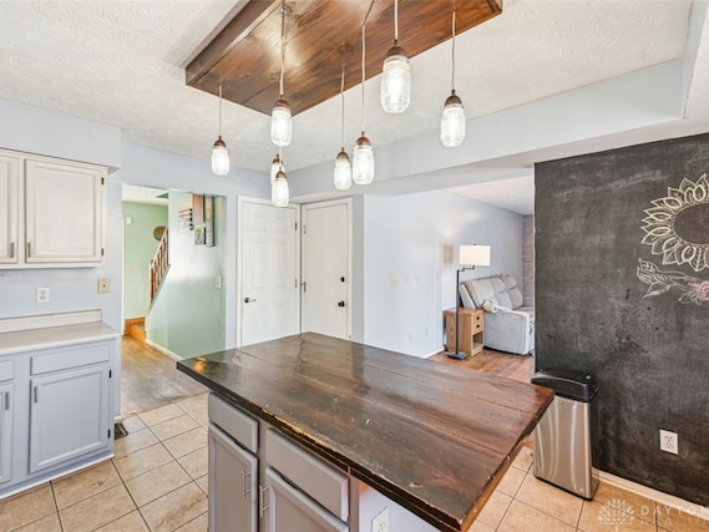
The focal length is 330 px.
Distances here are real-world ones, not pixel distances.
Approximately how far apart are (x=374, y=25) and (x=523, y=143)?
1.30m

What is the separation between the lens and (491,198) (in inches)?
223

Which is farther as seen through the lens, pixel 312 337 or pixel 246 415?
pixel 312 337

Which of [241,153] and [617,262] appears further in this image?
[241,153]

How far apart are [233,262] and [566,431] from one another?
314 centimetres

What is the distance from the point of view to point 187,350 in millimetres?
4112

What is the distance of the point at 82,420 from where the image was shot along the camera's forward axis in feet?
6.86

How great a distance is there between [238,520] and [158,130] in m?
2.59

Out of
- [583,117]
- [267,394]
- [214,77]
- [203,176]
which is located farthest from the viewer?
[203,176]

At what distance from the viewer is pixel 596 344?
2219 mm

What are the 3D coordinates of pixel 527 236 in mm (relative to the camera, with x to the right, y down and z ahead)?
(3912, -683, 7752)

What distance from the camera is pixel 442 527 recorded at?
0.71 meters

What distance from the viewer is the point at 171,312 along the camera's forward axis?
453 cm

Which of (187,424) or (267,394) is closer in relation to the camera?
(267,394)

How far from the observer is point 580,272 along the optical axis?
2.26m

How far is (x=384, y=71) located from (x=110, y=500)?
2.68 metres

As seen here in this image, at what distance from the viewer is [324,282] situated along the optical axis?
152 inches

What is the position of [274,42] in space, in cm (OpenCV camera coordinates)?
(-35, -95, 139)

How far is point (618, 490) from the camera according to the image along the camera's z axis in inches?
83.8

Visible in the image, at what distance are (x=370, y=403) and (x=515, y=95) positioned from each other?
193 cm

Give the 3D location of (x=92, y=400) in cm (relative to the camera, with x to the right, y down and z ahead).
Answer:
(-176, 90, 213)

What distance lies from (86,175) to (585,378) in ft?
11.9

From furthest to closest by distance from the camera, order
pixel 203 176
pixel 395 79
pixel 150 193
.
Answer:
1. pixel 150 193
2. pixel 203 176
3. pixel 395 79
